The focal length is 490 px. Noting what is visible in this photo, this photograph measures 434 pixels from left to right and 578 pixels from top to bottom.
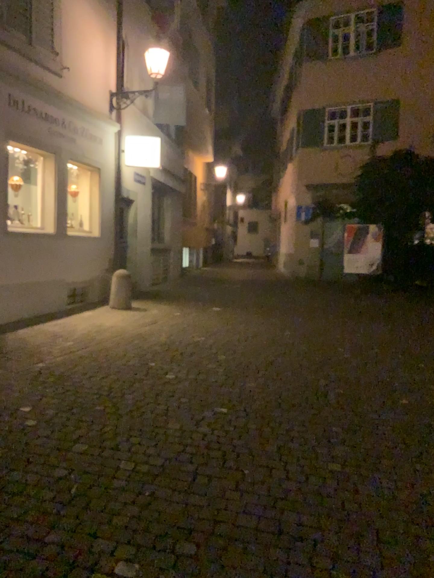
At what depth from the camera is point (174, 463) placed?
311 centimetres

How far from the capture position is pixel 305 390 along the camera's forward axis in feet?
15.3

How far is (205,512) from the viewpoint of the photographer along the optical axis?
261 centimetres

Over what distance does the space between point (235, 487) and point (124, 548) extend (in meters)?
0.80

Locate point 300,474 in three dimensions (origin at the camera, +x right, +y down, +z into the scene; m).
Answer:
(0.54, 1.22, 3.08)

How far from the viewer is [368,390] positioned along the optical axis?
4.82 meters

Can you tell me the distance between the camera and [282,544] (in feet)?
7.86

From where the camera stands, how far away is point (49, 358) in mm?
4941

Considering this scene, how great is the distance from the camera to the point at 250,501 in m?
2.74

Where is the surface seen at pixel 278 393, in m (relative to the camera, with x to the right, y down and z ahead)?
(0.58, 1.03, 4.54)

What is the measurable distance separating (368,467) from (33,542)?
2.10 m

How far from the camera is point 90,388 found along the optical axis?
4270 millimetres

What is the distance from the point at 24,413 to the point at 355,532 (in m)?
2.47

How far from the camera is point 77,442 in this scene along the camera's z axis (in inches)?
129

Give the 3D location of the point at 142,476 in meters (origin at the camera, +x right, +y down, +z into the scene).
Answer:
(-0.44, 1.17, 2.92)
